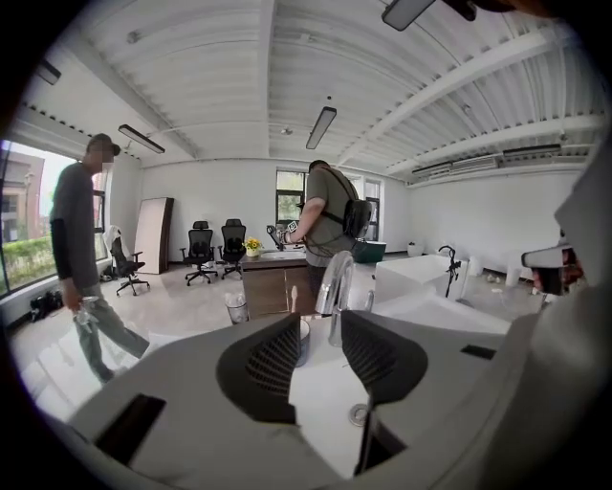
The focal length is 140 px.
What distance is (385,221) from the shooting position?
4054mm

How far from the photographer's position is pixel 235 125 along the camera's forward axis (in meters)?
1.801

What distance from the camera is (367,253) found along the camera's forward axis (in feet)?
10.576

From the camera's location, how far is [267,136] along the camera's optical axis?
2.113 meters

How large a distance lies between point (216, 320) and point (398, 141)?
3994mm

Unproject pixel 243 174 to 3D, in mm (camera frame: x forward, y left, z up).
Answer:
(2926, 1554, 1558)

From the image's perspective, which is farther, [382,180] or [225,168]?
[382,180]

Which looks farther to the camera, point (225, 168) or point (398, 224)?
point (398, 224)

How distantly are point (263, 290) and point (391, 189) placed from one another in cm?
454.0

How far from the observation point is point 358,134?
2.175 m

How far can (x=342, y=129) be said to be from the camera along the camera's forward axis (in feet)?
6.805

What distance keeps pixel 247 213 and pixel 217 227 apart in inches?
29.23

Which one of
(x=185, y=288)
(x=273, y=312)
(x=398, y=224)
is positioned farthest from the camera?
(x=398, y=224)

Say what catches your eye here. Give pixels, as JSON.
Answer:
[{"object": "pale toothbrush handle", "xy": [294, 300]}, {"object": "cup", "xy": [303, 338]}]

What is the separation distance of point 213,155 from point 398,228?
541.4 centimetres

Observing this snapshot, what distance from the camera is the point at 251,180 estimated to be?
3014 millimetres

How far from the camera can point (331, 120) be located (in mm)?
1513

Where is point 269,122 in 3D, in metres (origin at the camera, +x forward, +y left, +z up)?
(1.846, 0.675, 1.924)
